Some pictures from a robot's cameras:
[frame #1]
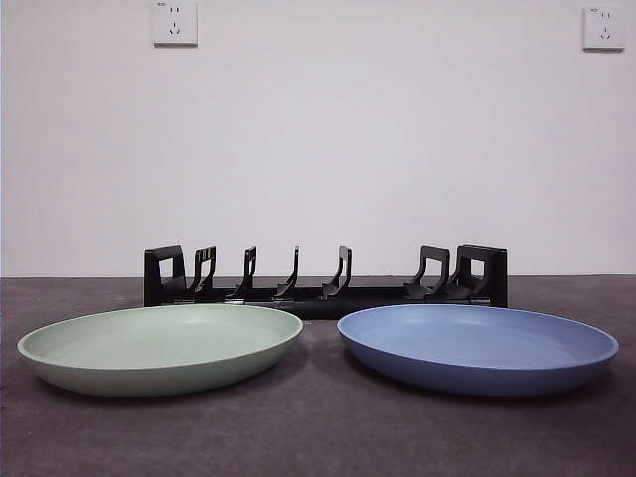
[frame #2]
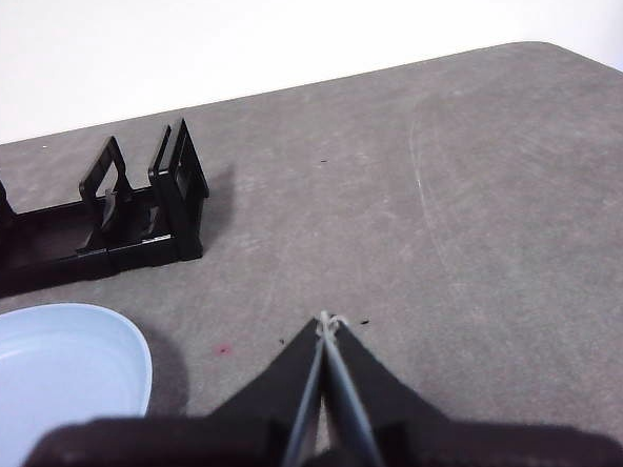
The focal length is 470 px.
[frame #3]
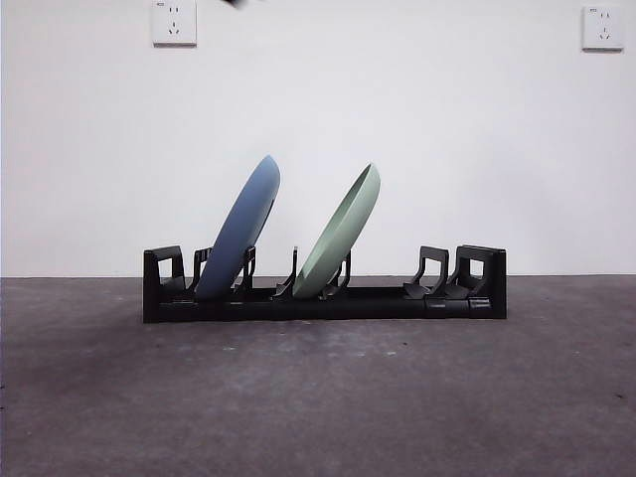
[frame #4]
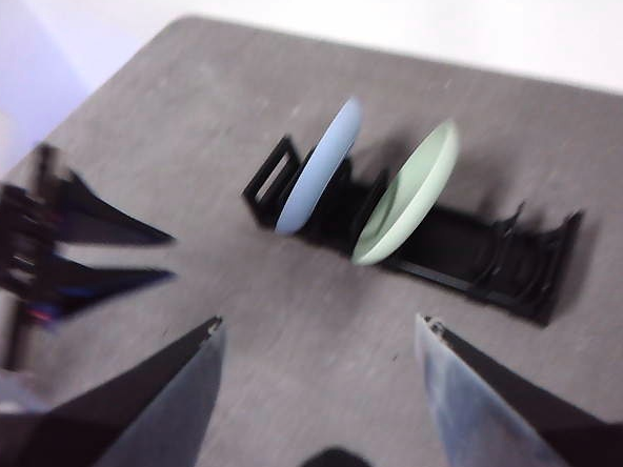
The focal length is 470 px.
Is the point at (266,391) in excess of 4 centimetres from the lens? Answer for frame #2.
Yep.
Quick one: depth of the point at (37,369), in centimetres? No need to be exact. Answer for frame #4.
Roughly 64 centimetres.
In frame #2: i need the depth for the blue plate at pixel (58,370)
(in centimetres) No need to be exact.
Roughly 31 centimetres.
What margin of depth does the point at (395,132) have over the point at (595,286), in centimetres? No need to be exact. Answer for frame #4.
Roughly 20 centimetres.
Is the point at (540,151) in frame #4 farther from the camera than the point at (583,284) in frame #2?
Yep.
